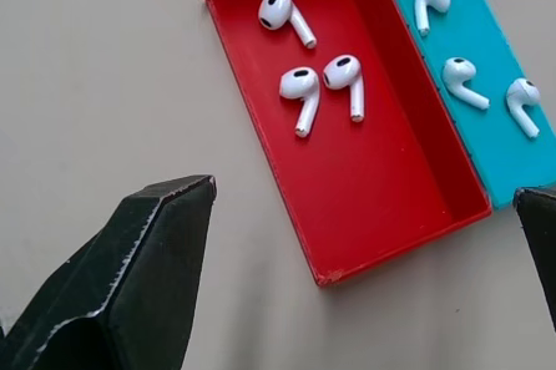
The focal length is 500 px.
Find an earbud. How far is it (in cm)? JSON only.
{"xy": [459, 70], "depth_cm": 24.1}
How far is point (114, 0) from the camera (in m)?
0.221
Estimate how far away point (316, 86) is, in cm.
22.1
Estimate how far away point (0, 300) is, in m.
0.176
